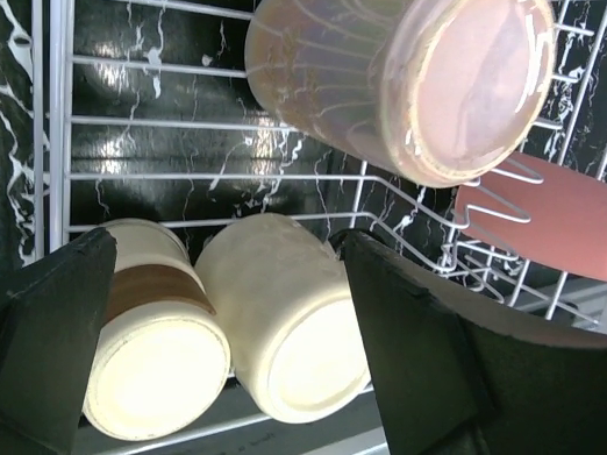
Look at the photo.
<question>How much reach is still needed along the approach axis to get level with the pink tumbler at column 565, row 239? Tell me briefly.</question>
<answer>About 7.9 cm along the axis.</answer>
<question>How much reach is still needed along the approach axis to get level with the plain cream cup at column 276, row 283? Tell me briefly.</question>
<answer>About 2.2 cm along the axis.</answer>
<question>How much reach is still needed along the approach axis to get level with the pinkish mug? Tell me briefly.</question>
<answer>About 4.3 cm along the axis.</answer>
<question>How much reach is still needed along the approach axis to get level with the dish rack at column 493, row 271? Tell me briefly.</question>
<answer>About 12.4 cm along the axis.</answer>
<question>Tell me if the tool tip is pointed at the plain cream cup at column 276, row 283 with no more than 4.5 cm of miss. True or false?</question>
<answer>false</answer>
<question>From the jaws, how far left or right is the pinkish mug? Tell me briefly.</question>
<answer>About 5.8 cm to the right, I think.</answer>
<question>The pink tumbler sideways from the fingers: how far? Tell me briefly.</question>
<answer>Roughly 21.4 cm to the right.</answer>
